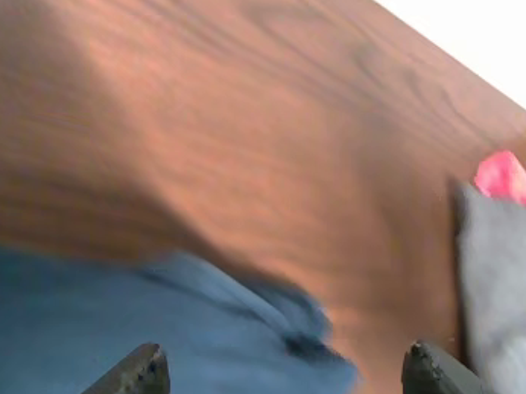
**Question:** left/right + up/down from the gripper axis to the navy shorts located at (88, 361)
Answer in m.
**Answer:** 0.098 m left, then 0.110 m down

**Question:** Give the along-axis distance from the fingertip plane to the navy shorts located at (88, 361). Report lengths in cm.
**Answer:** 11.1 cm

